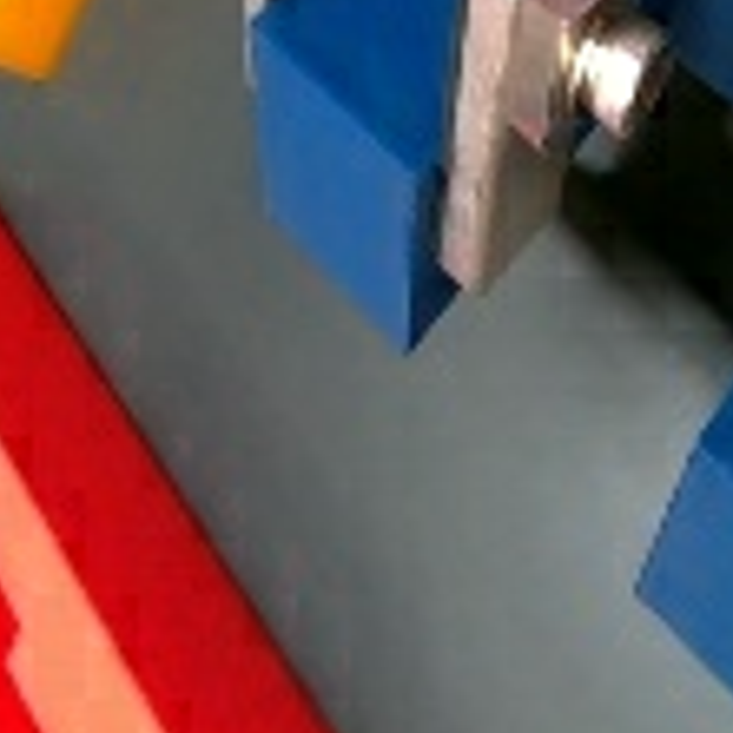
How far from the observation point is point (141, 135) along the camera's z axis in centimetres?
31.2

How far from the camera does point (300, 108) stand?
15.3 centimetres

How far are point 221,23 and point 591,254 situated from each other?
123 mm

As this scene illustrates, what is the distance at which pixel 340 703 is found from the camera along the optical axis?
10.56 inches

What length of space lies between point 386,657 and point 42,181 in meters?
0.167

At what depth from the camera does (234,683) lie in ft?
0.842

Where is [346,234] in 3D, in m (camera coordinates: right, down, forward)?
(-0.003, -0.015, 0.160)

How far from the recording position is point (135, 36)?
1.030 ft

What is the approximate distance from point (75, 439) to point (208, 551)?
0.043m

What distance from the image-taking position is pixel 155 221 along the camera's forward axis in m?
0.308

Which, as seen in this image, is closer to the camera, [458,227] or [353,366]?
[458,227]

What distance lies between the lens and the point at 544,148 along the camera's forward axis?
127 millimetres

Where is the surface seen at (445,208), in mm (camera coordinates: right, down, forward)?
(11, -17, 145)

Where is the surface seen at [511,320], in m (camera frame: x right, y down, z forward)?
(0.034, -0.008, 0.245)

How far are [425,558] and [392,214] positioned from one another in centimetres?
12.0

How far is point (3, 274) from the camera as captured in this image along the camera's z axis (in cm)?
31.9

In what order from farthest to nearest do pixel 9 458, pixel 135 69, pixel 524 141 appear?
pixel 135 69, pixel 9 458, pixel 524 141

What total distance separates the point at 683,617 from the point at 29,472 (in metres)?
0.176

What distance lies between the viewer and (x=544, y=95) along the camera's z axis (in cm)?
12.2

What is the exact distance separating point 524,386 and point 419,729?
0.226 ft

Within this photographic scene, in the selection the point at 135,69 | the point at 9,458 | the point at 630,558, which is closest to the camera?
the point at 630,558

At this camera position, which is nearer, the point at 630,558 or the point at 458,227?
the point at 458,227

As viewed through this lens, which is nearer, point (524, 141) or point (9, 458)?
point (524, 141)
